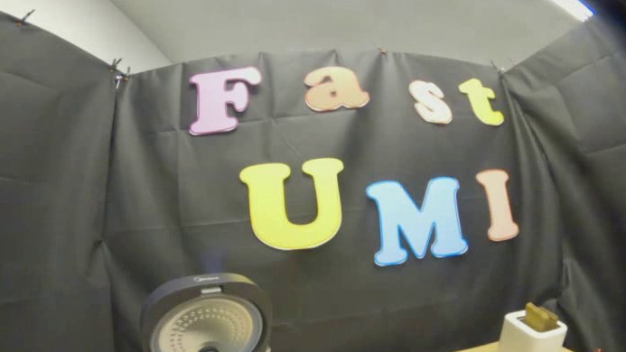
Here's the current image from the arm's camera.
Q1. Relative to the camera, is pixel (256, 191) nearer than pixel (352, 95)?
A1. yes

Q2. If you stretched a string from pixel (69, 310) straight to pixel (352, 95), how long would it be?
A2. 138.8 centimetres

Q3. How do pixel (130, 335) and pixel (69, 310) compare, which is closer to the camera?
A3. Pixel (69, 310), by the look of it.

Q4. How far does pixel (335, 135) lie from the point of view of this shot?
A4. Roughly 109.1 centimetres from the viewpoint.

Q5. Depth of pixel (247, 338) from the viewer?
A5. The camera is 44.7 centimetres from pixel (247, 338).

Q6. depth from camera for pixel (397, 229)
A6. 97.3 centimetres or so.

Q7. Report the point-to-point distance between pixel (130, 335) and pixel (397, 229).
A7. I'd say 108.0 centimetres.

